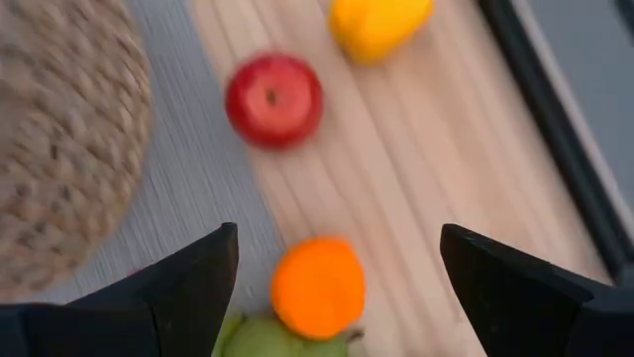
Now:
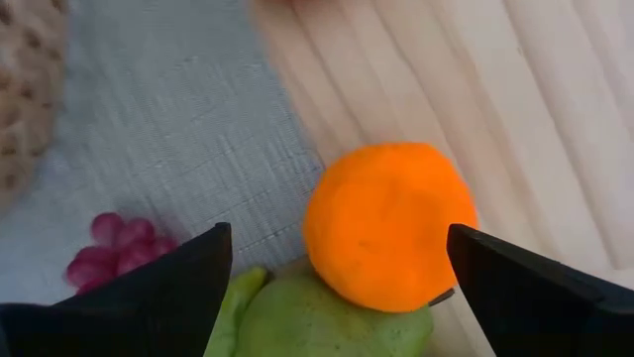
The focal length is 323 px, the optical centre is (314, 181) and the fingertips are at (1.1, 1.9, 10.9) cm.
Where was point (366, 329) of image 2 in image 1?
[304, 350]
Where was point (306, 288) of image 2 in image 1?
[270, 324]
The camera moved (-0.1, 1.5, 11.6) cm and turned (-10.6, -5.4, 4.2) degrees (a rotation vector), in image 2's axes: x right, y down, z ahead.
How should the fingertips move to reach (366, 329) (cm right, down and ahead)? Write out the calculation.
Match in image 1: (304, 350)
Lens distortion: small
With the camera's turn undone = (304, 350) rotated by (10.6, 5.4, -4.2) degrees = (344, 279)
Disparity in y = 279 - 329 = -50 px
Pixels from centre = 279 - 181 = 98 px
Depth = (focal length * move down - pixels from centre * move ahead) / disparity = (323 * 1.5 - 98 * 11.6) / (-50) = (484.5 - 1136.8) / (-50) = -652.3 / (-50) = 13.0 cm
Right of the camera = (x - centre x) * depth / focal length = (366 - 314) * 13.0 / 323 = 2.1 cm
Down from the camera = (y - centre y) * depth / focal length = (329 - 181) * 13.0 / 323 = 6.0 cm
Offset = (right, down, depth) - fingertips = (2.1, 6.0, 13.0) - (1.1, 1.9, 10.9) = (1.0, 4.1, 2.1) cm
Between the fingers? no
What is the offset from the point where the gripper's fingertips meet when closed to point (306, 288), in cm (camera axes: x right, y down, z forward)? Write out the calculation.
Match in image 1: (270, 324)
Lens distortion: small, but the parallax is too slight for a reliable depth
Depth by eye: about 15.0 cm
Right of the camera = (x - centre x) * depth / focal length = (306 - 314) * 15.0 / 323 = -0.4 cm
Down from the camera = (y - centre y) * depth / focal length = (288 - 181) * 15.0 / 323 = 5.0 cm
Offset = (right, down, depth) - fingertips = (-0.4, 5.0, 15.0) - (1.1, 1.9, 10.9) = (-1.5, 3.1, 4.1) cm
Between the fingers? no
